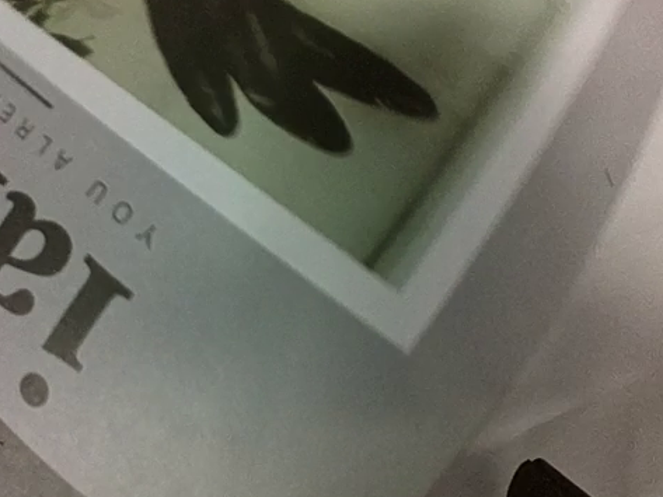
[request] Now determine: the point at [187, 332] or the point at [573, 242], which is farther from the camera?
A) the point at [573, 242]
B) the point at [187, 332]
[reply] A)
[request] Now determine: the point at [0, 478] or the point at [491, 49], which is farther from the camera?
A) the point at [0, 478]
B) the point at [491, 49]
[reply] B)
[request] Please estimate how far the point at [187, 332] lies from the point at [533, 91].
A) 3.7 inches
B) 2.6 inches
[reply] A)
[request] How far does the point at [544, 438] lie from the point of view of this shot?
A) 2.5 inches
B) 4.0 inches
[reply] B)
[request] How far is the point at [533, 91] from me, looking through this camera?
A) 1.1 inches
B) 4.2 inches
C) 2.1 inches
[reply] B)
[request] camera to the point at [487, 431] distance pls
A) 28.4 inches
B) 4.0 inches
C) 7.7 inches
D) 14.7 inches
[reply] B)
